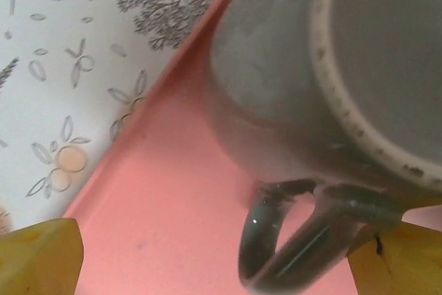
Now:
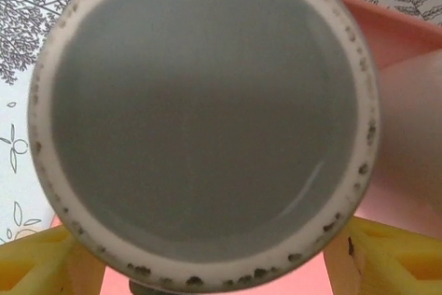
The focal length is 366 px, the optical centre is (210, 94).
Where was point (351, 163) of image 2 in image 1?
out of view
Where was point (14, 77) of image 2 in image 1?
out of view
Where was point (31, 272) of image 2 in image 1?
on the gripper
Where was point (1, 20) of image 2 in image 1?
out of view
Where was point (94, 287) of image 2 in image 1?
on the gripper
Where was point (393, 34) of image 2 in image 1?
out of view
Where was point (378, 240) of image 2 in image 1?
on the gripper
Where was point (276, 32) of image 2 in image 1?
out of view
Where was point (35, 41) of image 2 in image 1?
out of view
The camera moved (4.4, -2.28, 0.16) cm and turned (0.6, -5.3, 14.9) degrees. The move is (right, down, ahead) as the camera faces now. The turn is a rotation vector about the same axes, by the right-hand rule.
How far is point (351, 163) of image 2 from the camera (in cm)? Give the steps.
Same point in image 1: out of view, so can't triangulate
Estimated depth: about 5.6 cm
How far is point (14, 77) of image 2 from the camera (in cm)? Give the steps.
Same point in image 1: out of view, so can't triangulate
Estimated depth: about 16.5 cm
